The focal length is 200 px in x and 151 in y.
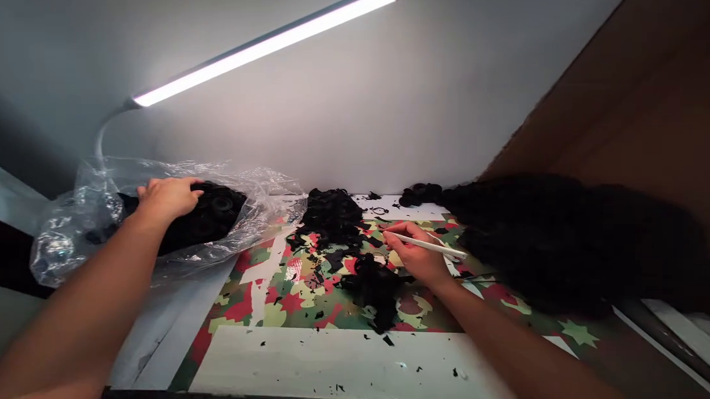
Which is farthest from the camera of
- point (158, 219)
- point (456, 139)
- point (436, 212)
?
point (456, 139)

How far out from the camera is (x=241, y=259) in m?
0.373

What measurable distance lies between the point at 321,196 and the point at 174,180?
1.007ft

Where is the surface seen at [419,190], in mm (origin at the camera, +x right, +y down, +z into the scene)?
(175, -31, 585)

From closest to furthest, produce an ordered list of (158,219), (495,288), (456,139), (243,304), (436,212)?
1. (158,219)
2. (243,304)
3. (495,288)
4. (436,212)
5. (456,139)

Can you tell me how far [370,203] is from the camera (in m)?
0.571

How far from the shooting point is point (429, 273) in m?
0.300

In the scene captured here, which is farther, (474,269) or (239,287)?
(474,269)

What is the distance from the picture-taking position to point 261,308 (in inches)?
11.82

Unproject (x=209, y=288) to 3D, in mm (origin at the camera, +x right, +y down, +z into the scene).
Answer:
(-249, 204, 316)

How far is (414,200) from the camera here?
0.576m

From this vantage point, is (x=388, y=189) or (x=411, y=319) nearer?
(x=411, y=319)

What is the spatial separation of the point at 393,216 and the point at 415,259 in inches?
9.08

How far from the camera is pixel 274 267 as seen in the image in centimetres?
36.6

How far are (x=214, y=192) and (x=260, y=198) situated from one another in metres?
0.092

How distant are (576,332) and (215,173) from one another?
0.682 meters

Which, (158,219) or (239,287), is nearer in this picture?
(158,219)

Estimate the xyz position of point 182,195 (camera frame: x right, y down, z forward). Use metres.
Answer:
(-0.270, -0.008, 0.282)

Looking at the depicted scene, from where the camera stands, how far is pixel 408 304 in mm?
334

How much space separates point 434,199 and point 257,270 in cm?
49.0

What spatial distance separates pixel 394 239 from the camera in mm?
333

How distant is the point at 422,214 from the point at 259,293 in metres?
0.432

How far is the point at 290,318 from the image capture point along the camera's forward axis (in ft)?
0.968
